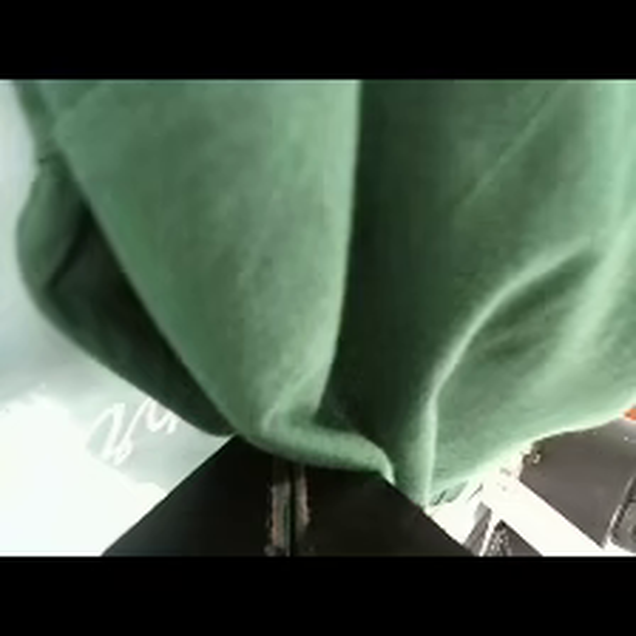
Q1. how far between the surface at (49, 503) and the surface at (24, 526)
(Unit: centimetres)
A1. 0.7 centimeters

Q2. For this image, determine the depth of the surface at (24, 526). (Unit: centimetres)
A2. 15.4 centimeters or so.

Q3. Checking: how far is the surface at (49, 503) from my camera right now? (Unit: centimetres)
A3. Estimated at 15.8 centimeters.

